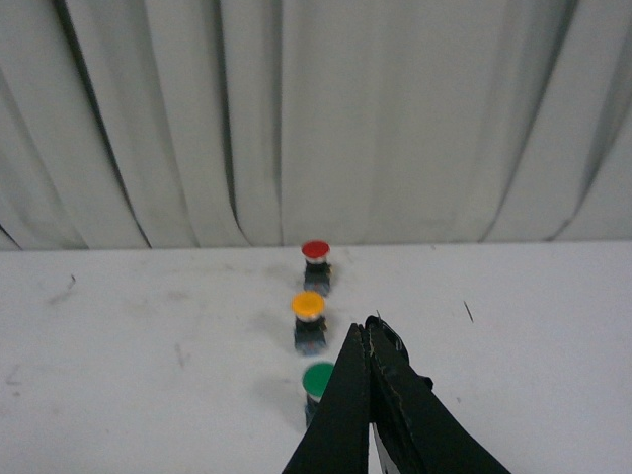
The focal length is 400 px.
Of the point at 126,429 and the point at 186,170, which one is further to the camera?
the point at 186,170

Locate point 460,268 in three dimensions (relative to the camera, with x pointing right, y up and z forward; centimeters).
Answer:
(22.6, -5.0, 63.2)

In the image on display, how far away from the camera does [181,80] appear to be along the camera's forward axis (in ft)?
1.643

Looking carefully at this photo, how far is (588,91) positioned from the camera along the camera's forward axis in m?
0.508

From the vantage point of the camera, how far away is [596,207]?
2.049 ft

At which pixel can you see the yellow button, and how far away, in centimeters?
[309,314], 45.0 centimeters

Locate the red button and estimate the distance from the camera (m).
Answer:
(316, 262), 0.552 m

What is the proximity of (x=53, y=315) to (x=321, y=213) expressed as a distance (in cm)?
41.9

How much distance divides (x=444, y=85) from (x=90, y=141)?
0.487 metres

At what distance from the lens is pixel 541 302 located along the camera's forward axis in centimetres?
56.1

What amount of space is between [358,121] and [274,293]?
271mm

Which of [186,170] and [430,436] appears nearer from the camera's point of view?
[430,436]

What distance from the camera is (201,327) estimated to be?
0.538m

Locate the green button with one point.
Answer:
(319, 382)

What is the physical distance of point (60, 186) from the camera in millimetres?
610

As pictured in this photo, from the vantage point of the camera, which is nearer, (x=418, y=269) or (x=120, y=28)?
(x=120, y=28)

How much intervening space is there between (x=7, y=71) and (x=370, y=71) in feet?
1.494

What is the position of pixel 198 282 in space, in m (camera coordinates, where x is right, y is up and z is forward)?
(-0.182, -0.070, 0.621)

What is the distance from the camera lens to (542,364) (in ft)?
1.541

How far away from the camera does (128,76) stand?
0.508 meters
